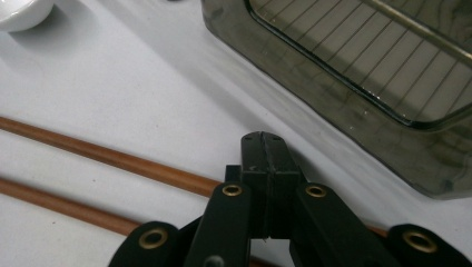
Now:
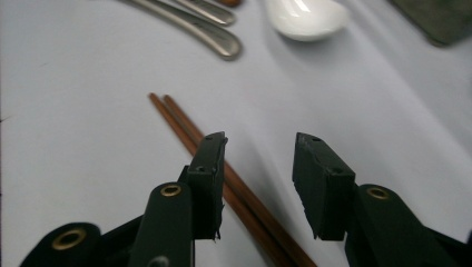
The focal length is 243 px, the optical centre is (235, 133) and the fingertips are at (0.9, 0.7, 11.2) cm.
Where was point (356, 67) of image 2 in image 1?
[94, 39]
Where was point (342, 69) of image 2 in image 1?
[79, 46]
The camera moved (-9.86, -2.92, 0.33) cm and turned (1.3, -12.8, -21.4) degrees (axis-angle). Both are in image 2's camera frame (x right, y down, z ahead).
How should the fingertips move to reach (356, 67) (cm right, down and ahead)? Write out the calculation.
Same point in image 1: (94, 39)
Lens distortion: small
With the camera's turn undone = (94, 39) rotated by (-1.3, 12.8, 21.4) degrees = (197, 21)
Parallax in x = 197 - 356 = -159 px
Pixels from centre = 197 - 235 = -38 px
Depth = (focal length * move right - pixels from centre * move ahead) / parallax = (243 * (-9.86) - (-38) * 0.33) / (-159) = (-2395.98 - (-12.54)) / (-159) = -2383.44 / (-159) = 15.0 cm
Right of the camera = (x - centre x) * depth / focal length = (356 - 235) * 15.0 / 243 = 7.5 cm
Down from the camera = (y - centre y) * depth / focal length = (67 - 133) * 15.0 / 243 = -4.1 cm
From the fingertips = (right, down, depth) - fingertips = (7.5, -4.1, 15.0) - (0.9, 0.7, 11.2) = (6.6, -4.8, 3.8) cm
Would closing now pinch that exact spot? no
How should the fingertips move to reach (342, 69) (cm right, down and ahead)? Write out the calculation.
Same point in image 1: (79, 46)
Lens distortion: small
With the camera's turn undone = (79, 46) rotated by (-1.3, 12.8, 21.4) degrees = (183, 23)
Parallax in x = 183 - 342 = -159 px
Pixels from centre = 183 - 235 = -52 px
Depth = (focal length * move right - pixels from centre * move ahead) / parallax = (243 * (-9.86) - (-52) * 0.33) / (-159) = (-2395.98 - (-17.16)) / (-159) = -2378.82 / (-159) = 15.0 cm
Right of the camera = (x - centre x) * depth / focal length = (342 - 235) * 15.0 / 243 = 6.6 cm
Down from the camera = (y - centre y) * depth / focal length = (69 - 133) * 15.0 / 243 = -4.0 cm
From the fingertips = (right, down, depth) - fingertips = (6.6, -4.0, 15.0) - (0.9, 0.7, 11.2) = (5.7, -4.7, 3.8) cm
Would closing now pinch that exact spot? no
